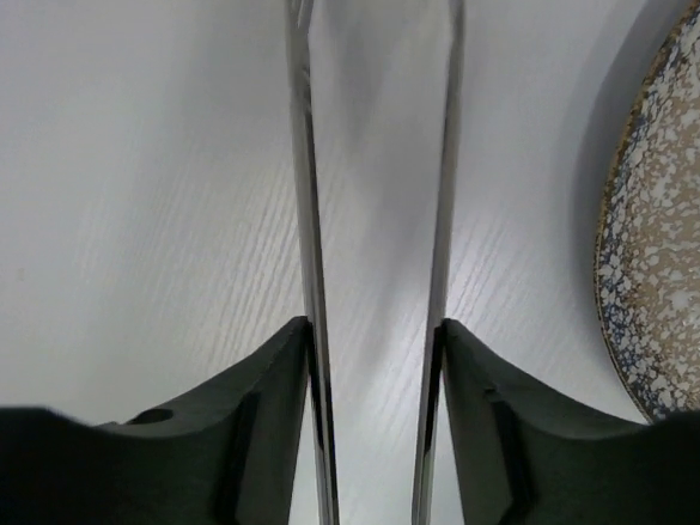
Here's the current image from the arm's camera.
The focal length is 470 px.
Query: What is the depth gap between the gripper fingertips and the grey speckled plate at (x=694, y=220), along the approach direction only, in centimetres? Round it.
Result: 6 cm
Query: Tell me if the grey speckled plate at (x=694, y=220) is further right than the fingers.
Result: yep
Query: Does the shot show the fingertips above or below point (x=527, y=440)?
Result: above
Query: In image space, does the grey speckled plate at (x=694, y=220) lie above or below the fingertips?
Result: above
